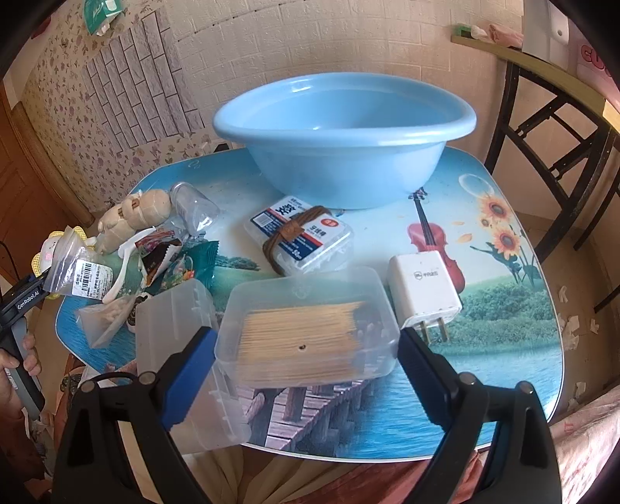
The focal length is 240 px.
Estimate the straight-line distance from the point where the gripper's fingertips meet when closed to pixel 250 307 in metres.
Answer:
0.035

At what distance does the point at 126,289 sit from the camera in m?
0.197

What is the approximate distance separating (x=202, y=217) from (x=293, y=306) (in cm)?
14.5

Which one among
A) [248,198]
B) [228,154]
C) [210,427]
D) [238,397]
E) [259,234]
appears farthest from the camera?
[228,154]

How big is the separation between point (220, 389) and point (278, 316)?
0.053 meters

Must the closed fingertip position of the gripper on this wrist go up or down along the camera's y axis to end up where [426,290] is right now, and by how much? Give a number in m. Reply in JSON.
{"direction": "up", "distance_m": 0.019}

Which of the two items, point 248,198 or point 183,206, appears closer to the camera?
point 183,206

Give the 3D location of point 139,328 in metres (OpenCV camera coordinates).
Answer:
(-0.121, 0.048, 0.134)

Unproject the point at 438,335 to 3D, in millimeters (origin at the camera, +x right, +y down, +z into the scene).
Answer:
(86, 49, 135)

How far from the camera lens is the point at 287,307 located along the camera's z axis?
0.128 meters

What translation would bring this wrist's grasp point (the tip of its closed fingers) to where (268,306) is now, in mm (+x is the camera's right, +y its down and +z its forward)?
(-23, -12, 1)

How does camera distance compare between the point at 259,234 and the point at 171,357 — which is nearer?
the point at 171,357

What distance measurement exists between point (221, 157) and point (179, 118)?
70.0cm

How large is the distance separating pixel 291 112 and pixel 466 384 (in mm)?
333

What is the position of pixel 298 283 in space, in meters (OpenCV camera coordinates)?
(-0.006, 0.013, 0.139)

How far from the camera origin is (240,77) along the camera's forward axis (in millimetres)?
594

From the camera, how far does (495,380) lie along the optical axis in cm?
10.6

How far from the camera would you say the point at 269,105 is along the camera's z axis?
0.251 m

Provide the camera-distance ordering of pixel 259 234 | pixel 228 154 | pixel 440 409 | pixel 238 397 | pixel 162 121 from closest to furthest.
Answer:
pixel 440 409, pixel 238 397, pixel 259 234, pixel 228 154, pixel 162 121

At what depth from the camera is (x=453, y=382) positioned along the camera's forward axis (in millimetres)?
63

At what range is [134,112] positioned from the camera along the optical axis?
694mm

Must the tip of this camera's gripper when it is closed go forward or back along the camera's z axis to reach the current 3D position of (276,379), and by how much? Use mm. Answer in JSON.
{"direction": "back", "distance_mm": 21}

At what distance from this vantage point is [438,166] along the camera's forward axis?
249 millimetres

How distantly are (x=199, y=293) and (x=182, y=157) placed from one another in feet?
3.415

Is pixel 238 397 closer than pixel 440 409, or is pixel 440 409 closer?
pixel 440 409

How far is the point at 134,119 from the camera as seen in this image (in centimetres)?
72.4

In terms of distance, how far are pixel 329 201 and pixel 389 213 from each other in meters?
0.058
